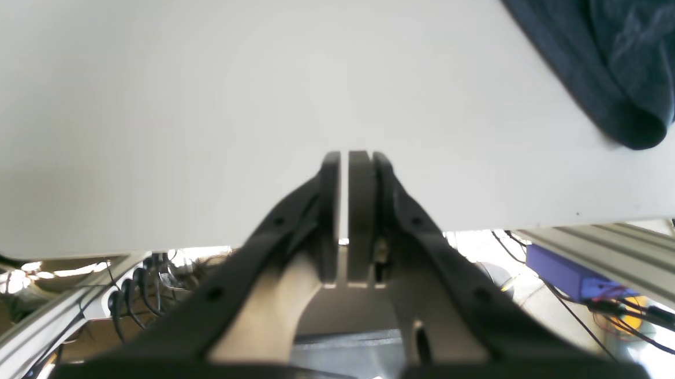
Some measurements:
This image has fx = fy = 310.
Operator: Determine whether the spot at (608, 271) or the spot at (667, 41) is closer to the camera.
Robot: spot at (667, 41)
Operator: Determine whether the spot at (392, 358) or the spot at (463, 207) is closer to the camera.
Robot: spot at (463, 207)
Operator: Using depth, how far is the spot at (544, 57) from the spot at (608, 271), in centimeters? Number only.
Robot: 31.0
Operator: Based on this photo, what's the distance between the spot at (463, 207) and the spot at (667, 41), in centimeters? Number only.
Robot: 21.2
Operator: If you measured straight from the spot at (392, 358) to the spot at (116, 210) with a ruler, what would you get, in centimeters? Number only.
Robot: 54.3
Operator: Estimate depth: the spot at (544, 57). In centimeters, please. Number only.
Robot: 23.6
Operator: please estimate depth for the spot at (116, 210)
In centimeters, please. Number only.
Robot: 23.4
